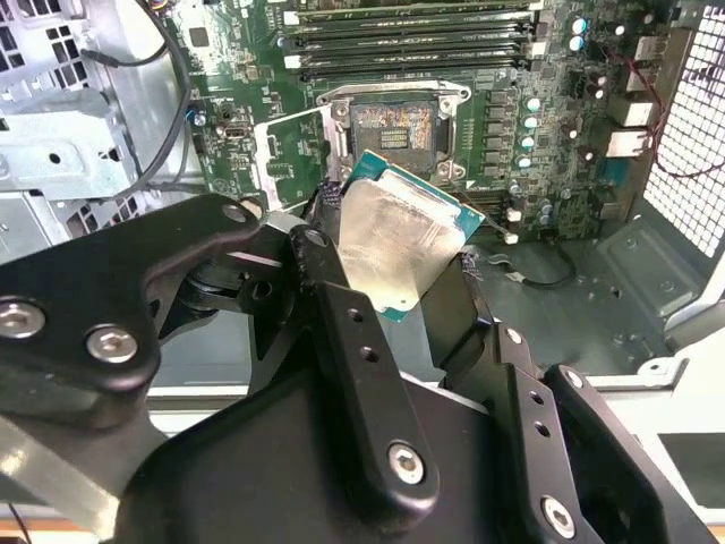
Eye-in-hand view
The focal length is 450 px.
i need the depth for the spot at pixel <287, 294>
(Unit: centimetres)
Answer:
~10.8 cm
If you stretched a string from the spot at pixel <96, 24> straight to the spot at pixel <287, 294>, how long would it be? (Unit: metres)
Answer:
~0.291 m
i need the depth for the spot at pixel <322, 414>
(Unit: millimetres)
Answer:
~71 mm
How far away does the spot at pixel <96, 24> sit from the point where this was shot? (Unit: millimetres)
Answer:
~290 mm
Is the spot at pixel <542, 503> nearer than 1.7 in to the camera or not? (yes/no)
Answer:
no
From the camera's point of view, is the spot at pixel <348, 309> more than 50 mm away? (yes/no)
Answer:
yes
